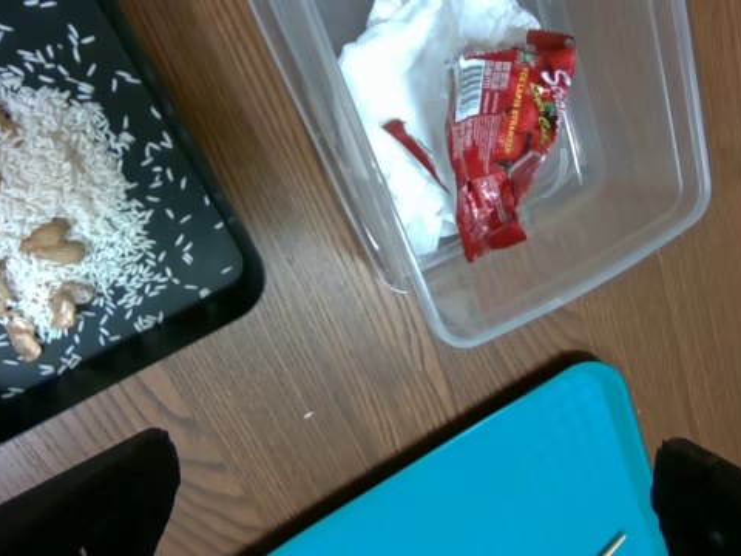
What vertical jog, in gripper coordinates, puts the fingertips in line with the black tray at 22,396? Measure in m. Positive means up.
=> -0.107
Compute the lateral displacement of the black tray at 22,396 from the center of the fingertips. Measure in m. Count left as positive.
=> 0.219
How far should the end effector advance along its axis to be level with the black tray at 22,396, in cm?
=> 14.7
